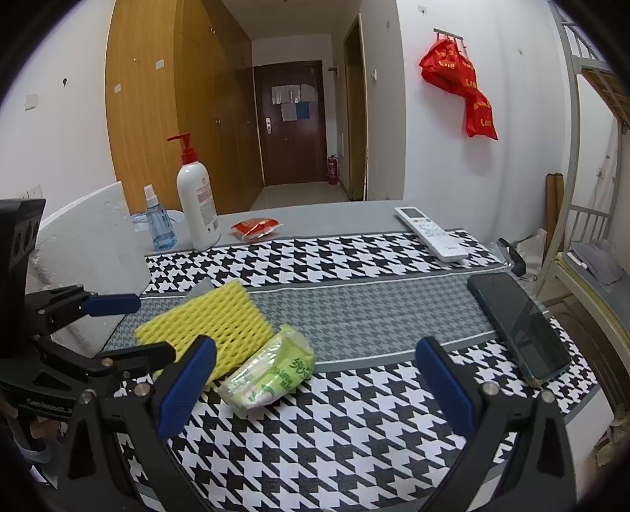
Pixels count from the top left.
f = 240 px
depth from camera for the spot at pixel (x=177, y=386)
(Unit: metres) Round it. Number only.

0.07

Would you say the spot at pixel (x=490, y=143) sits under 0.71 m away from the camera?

no

